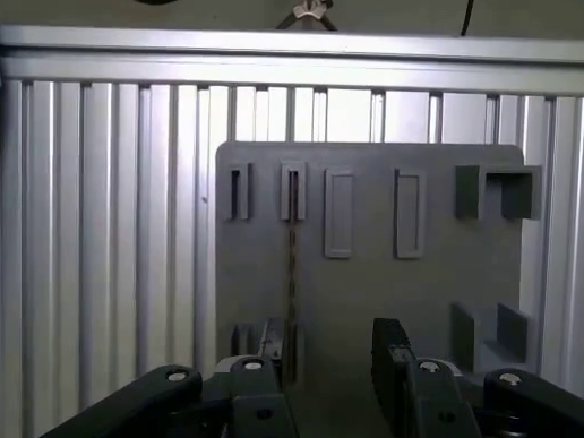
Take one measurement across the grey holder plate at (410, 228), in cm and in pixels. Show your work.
Actual size ≈ 20.4 cm
Opposite edges: (216, 295), (517, 298)
Size in the image = √((517 − 216)² + (298 − 295)²) = 301 px
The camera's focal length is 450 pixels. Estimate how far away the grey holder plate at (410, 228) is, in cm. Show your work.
Distance from the camera = focal length × actual size ÷ size in the image = 450 × 20.4 ÷ 301 = 30.5 cm
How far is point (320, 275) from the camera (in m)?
0.300
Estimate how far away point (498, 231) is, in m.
0.301
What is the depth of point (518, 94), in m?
0.305
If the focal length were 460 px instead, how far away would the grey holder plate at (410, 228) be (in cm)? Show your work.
Distance from the camera = focal length × actual size ÷ size in the image = 460 × 20.4 ÷ 301 = 31.2 cm
